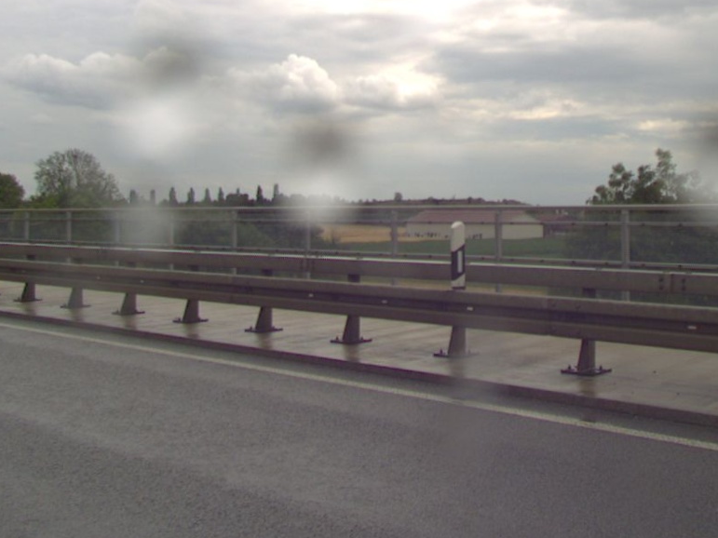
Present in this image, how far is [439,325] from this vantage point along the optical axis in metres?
8.24

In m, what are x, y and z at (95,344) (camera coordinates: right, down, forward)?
(-2.80, 0.77, 10.14)

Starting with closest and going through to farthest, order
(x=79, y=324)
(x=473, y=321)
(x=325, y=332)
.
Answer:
(x=473, y=321) → (x=325, y=332) → (x=79, y=324)

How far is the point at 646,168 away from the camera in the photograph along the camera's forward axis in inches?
1609

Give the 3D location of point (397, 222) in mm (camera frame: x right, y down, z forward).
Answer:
(546, -643, 13081)

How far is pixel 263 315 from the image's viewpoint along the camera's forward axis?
33.3ft

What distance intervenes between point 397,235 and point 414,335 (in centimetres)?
377

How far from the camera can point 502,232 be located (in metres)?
11.9

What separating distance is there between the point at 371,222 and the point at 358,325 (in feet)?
14.1

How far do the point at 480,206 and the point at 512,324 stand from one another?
182 inches

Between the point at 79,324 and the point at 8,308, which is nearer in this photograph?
the point at 79,324

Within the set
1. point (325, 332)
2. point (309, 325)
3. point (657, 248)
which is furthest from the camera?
point (657, 248)

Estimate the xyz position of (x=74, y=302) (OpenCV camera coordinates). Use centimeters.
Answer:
(-385, 43, 1289)

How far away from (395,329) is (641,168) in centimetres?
3340

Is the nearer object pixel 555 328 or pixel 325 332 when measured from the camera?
pixel 555 328

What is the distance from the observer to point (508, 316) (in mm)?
7629

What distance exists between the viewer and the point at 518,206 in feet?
38.2

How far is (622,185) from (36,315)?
3305cm

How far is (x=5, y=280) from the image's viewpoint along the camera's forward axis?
537 inches

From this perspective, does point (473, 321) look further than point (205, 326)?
No

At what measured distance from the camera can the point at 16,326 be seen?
464 inches

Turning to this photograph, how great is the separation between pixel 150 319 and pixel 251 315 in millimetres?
1236

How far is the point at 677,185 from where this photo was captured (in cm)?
4114
